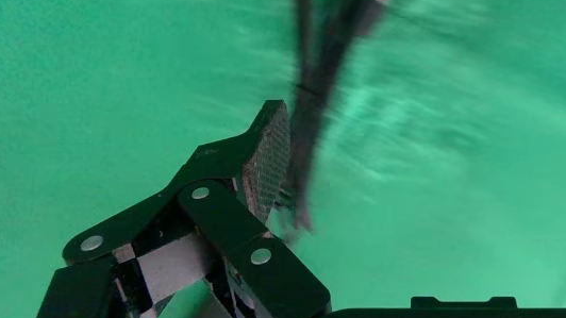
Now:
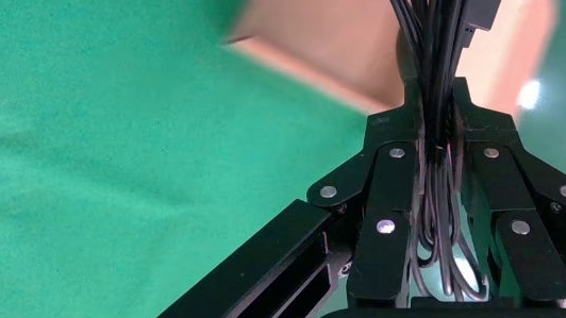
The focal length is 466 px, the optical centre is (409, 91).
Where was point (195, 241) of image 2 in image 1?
out of view
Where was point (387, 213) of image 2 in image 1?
on the gripper
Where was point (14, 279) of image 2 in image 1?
[437, 227]
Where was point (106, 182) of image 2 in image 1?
[542, 101]
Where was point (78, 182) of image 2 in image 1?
[509, 100]
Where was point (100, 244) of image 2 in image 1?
[529, 188]
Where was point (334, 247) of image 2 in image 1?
on the gripper
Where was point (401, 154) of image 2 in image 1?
on the gripper
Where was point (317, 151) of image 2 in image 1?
out of view
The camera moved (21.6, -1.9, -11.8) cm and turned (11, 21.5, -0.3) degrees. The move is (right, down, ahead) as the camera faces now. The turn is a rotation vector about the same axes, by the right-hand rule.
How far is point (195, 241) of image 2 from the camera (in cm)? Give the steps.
Same point in image 1: out of view, so can't triangulate
Depth: about 40.3 cm
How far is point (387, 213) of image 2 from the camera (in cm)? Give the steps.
Same point in image 1: it moves with the camera, so can't triangulate
Depth: about 9.2 cm
